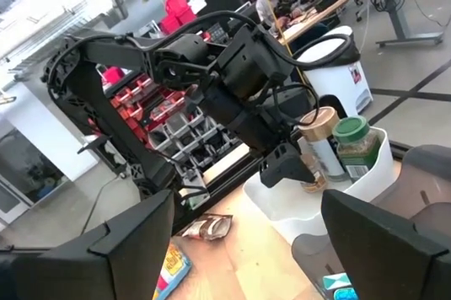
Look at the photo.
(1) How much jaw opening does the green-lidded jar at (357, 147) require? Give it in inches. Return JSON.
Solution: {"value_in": 2.2}
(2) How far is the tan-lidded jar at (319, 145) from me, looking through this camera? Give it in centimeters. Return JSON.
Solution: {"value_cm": 41.0}
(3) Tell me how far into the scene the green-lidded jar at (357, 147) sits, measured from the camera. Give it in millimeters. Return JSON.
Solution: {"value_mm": 351}
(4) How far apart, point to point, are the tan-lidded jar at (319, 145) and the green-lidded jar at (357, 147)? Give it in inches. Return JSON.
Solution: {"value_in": 2.6}
